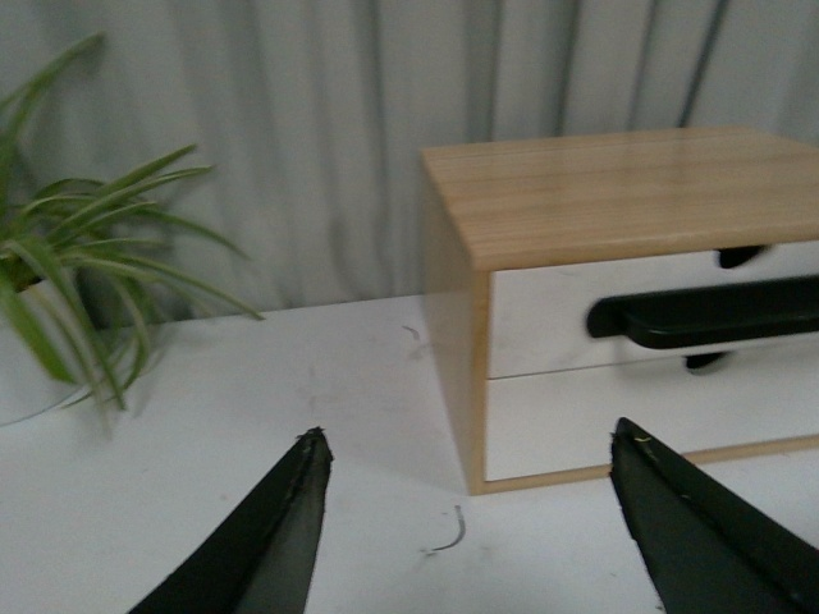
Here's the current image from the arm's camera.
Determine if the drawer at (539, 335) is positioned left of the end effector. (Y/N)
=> N
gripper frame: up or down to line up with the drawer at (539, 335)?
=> down
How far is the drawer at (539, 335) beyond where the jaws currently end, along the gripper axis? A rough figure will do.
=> 8 inches
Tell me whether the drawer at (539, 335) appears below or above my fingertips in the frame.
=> above
